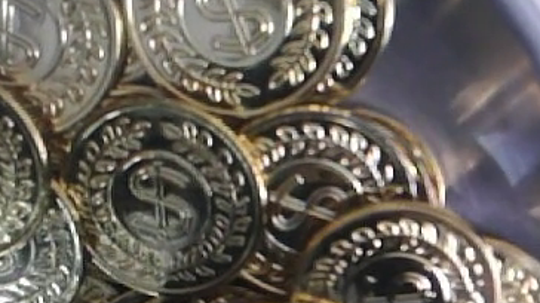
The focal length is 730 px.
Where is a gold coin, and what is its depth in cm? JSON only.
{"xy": [166, 189], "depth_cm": 11.5}
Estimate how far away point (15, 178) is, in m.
0.116
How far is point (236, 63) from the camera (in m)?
0.110
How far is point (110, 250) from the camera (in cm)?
11.9
